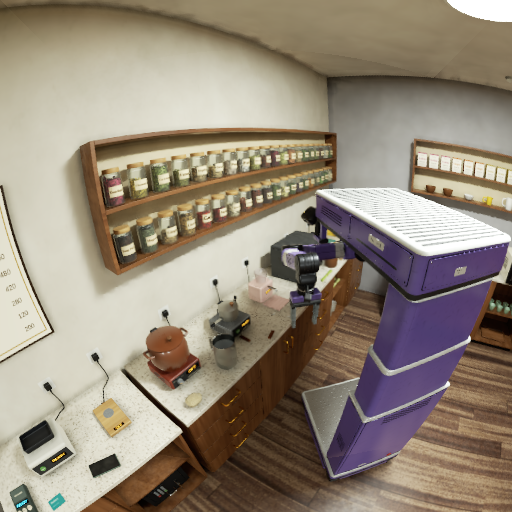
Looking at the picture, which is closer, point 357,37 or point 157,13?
point 157,13

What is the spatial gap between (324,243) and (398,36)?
156.6 centimetres

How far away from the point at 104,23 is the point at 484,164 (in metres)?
3.311

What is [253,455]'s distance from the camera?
4.968ft

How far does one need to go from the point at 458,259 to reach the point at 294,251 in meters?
0.632

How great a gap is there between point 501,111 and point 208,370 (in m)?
3.469

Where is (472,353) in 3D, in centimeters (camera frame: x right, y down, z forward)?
(234.7, 105.7, 203.1)

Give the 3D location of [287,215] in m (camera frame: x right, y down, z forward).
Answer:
(0.296, -0.381, 2.443)

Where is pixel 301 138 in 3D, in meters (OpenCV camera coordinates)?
(0.441, -1.138, 2.350)

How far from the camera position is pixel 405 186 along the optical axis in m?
2.576

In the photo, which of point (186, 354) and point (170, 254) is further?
point (170, 254)

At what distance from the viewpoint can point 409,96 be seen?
213.0 cm

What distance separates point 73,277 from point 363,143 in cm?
301.7

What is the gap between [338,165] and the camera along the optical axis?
2.976 meters

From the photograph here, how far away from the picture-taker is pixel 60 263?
0.931 metres

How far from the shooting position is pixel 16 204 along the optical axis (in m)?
0.717

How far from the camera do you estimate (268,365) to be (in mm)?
1539

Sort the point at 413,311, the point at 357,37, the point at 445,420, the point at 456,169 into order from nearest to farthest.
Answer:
1. the point at 413,311
2. the point at 357,37
3. the point at 445,420
4. the point at 456,169

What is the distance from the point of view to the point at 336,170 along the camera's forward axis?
2.874 metres

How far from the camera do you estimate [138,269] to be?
1.290m

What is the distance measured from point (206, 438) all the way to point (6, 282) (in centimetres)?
122.5

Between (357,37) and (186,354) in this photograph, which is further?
(357,37)

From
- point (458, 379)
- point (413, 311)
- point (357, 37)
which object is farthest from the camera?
point (458, 379)
